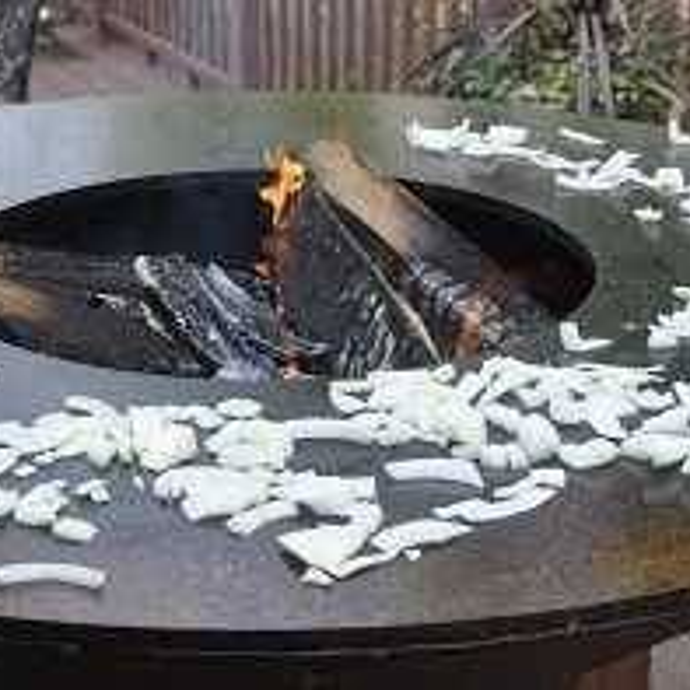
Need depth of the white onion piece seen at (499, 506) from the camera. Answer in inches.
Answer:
57.5 inches
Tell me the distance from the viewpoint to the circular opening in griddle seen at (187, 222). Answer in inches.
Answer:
82.1 inches
